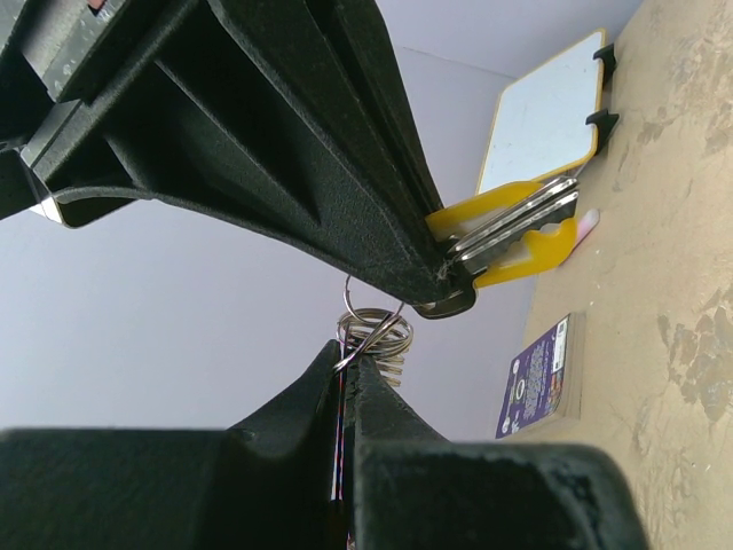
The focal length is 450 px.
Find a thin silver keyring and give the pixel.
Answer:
(369, 335)

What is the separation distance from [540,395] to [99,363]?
0.660 metres

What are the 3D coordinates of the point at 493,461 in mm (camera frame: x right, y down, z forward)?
(9, 14, 34)

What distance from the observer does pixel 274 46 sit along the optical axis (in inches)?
3.10

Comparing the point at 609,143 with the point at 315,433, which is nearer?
the point at 315,433

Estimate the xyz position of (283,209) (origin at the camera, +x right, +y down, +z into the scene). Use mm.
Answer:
(-22, -17, 112)

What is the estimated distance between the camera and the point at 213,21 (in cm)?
8.4

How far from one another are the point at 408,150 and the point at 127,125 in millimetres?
71

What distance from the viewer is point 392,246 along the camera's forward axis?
4.12 inches

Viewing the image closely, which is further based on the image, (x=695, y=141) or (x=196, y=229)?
(x=196, y=229)

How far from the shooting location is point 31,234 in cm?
75.7

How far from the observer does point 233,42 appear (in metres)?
0.089

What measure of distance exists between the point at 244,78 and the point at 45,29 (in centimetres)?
3.7

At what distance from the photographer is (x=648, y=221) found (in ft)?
1.508

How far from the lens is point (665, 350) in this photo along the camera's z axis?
0.372 m

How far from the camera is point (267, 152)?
0.101 m

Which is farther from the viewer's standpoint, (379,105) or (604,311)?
(604,311)

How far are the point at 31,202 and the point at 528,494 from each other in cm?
19.3
